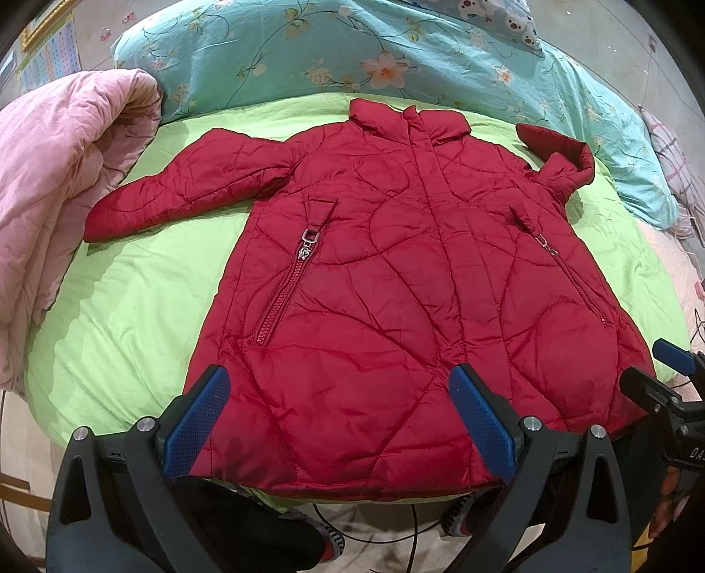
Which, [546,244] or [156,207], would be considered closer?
[546,244]

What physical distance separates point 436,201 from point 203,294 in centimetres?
32.8

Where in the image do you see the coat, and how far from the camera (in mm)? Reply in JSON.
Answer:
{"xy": [409, 282], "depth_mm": 266}

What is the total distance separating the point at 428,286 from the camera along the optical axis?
26.2 centimetres

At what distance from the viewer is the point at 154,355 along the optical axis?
235 millimetres

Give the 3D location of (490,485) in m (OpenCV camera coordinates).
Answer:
(0.131, 0.170, 0.162)

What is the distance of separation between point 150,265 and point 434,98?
689 millimetres

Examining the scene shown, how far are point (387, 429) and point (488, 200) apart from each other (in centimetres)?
33.4

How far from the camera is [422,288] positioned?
26.2 centimetres

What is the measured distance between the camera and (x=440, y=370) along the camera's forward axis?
218mm

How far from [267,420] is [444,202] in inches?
13.31

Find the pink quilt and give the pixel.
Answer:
(57, 176)

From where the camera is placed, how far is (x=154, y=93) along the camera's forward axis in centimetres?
41.1

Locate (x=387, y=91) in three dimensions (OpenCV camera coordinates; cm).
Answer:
(11.5, -46.6, 51.7)

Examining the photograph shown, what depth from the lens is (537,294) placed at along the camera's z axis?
0.238 m

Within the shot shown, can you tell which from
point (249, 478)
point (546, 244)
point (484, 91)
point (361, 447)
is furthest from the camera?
point (484, 91)

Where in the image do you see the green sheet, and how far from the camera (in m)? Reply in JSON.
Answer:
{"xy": [146, 300], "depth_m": 0.282}

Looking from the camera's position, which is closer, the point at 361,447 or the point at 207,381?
the point at 207,381

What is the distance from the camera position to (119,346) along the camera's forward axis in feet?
0.787

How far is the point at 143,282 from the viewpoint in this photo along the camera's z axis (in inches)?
11.74
